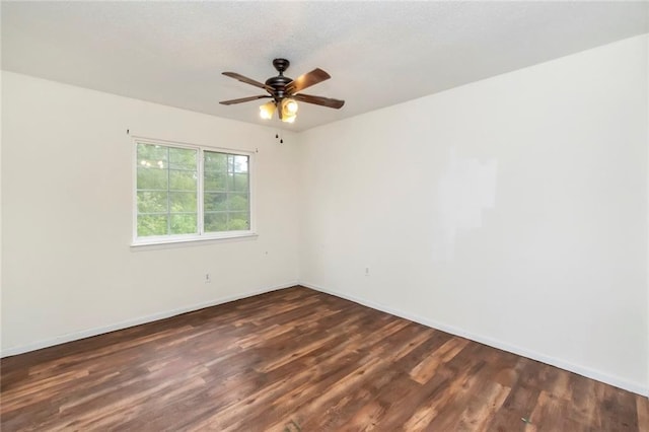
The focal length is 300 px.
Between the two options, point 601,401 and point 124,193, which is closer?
point 601,401

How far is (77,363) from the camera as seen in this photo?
2.64 metres

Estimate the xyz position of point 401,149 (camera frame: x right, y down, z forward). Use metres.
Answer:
(0.95, -0.82, 3.66)

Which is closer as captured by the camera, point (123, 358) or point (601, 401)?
point (601, 401)

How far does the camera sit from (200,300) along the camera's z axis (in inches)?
158

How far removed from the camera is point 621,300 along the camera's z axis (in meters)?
2.30

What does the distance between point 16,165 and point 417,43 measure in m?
3.71

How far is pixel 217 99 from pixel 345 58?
173 centimetres

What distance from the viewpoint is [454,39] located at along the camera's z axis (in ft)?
7.20

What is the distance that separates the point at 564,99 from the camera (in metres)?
2.51

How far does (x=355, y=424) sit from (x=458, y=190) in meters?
2.39

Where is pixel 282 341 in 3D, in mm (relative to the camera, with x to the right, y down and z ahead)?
(-434, 1293, 3057)

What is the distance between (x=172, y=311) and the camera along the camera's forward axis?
376 centimetres

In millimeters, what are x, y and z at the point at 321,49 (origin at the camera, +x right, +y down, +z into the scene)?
(-20, -1293, 2295)

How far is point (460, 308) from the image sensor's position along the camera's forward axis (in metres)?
3.19

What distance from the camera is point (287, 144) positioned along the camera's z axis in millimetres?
4941

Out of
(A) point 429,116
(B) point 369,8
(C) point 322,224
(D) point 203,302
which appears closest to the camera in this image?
(B) point 369,8

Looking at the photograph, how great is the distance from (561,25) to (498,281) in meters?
2.14

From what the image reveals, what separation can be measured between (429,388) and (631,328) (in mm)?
1604

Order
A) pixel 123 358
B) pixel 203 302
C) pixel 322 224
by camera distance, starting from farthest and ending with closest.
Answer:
pixel 322 224 > pixel 203 302 > pixel 123 358

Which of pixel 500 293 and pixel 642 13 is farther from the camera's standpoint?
pixel 500 293

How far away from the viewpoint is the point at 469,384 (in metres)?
2.32

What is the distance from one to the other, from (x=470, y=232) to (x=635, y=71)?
5.68 feet
